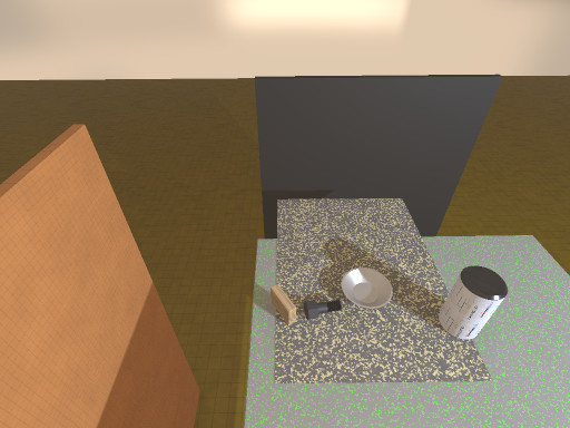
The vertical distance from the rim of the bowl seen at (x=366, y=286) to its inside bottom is 0.7 in.
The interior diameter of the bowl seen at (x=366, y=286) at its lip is 3.5 in.
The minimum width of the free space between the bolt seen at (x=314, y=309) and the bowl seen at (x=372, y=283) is 0.6 in.
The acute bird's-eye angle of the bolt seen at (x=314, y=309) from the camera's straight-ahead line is 79 deg.
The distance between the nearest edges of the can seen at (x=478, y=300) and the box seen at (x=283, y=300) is 10.1 in.
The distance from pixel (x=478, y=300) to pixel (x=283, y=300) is 12.0 in.
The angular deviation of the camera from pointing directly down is 50 deg.
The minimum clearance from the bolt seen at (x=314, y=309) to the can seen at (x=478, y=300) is 6.9 in.
